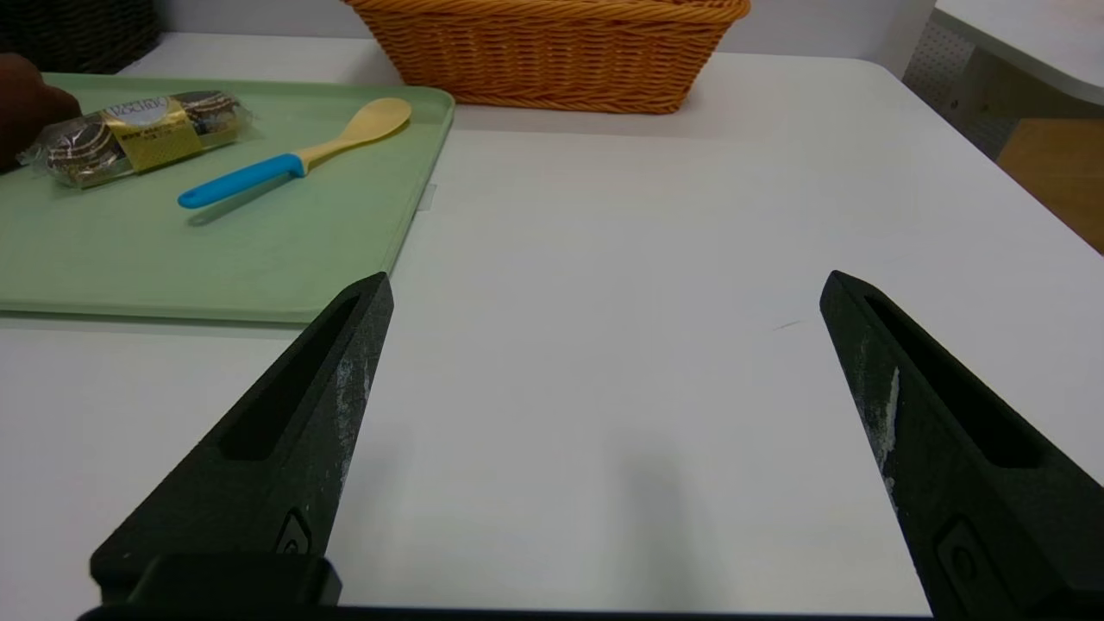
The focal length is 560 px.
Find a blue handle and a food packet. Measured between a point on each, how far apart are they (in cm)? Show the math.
Blue handle: pixel (247, 178), depth ≈ 32.4 cm
Food packet: pixel (128, 139), depth ≈ 34.0 cm
Difference in the image plane ≈ 8.7 cm
Depth difference = 34.0 − 32.4 = 1.6 cm
Straight-line distance = √(difference in the image plane² + depth difference²) = √(8.7² + 1.6²) = 8.8 cm
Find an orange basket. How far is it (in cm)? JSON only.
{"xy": [565, 54], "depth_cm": 40.6}
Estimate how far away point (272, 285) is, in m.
0.280
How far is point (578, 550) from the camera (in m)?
0.188
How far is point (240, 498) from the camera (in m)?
0.065
